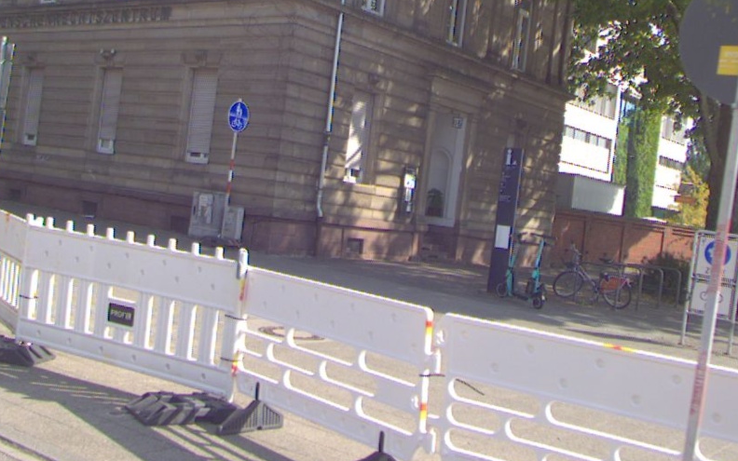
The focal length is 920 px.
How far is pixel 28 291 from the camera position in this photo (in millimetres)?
7210

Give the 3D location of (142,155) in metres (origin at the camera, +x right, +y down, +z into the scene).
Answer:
(-5.48, -1.76, 21.83)

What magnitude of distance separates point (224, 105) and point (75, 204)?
567 centimetres

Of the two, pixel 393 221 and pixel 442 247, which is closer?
pixel 393 221

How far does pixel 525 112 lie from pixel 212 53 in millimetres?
10548

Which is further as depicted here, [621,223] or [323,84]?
[621,223]

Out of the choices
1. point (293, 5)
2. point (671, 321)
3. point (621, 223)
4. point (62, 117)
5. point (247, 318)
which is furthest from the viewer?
point (621, 223)

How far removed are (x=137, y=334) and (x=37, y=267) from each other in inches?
44.1

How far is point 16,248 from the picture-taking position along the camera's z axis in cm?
754

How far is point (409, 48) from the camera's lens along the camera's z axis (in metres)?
22.3

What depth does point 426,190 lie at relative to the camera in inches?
925

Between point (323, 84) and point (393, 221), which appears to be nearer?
point (323, 84)

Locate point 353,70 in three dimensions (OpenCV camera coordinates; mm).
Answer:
(-366, -3509, 20856)

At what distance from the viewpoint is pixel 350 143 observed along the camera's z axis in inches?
847

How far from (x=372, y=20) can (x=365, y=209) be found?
13.8ft

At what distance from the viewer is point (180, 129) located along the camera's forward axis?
2121 centimetres

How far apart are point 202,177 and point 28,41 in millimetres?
8266

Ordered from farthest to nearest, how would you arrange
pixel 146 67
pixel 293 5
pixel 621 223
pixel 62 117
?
pixel 621 223 → pixel 62 117 → pixel 146 67 → pixel 293 5

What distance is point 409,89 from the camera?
22560 millimetres

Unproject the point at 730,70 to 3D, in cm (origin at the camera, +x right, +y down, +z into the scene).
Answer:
(152, -66, 396)

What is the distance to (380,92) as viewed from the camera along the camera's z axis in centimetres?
2172

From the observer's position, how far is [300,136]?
19.6 metres

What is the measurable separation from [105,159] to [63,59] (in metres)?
3.39
